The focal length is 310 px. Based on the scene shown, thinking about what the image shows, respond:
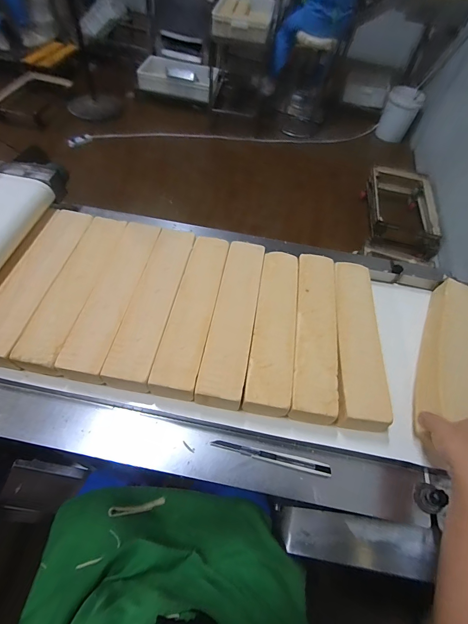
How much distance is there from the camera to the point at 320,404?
0.497 meters

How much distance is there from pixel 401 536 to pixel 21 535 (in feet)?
4.301

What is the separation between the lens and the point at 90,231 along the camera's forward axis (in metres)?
0.695

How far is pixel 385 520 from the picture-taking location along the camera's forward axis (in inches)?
20.18

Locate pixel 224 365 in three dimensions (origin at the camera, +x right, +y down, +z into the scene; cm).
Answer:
(-1.6, 9.1, 52.6)

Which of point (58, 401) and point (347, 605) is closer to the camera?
point (58, 401)

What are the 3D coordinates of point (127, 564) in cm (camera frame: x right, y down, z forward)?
(-18.3, 43.6, 51.8)

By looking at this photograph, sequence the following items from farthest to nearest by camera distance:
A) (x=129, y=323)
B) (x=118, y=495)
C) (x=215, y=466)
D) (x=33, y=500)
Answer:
(x=33, y=500) → (x=118, y=495) → (x=129, y=323) → (x=215, y=466)

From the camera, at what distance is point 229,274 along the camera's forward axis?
0.645 metres

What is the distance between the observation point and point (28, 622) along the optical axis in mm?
467

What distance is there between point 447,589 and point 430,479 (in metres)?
0.170

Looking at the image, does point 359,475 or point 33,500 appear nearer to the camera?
point 359,475

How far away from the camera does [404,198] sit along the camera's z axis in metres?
2.439

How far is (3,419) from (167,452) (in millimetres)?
270

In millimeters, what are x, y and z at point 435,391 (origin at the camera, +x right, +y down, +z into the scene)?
(330, 130, 509)

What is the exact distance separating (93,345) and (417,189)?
8.475ft

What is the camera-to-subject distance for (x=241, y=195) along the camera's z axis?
8.047 feet

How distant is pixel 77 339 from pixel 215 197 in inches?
83.11

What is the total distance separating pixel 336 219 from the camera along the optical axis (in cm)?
220.3

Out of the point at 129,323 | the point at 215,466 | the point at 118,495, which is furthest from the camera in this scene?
the point at 118,495

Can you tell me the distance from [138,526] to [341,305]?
58.7cm

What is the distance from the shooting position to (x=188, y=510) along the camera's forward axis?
632mm

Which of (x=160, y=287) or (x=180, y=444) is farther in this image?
(x=160, y=287)
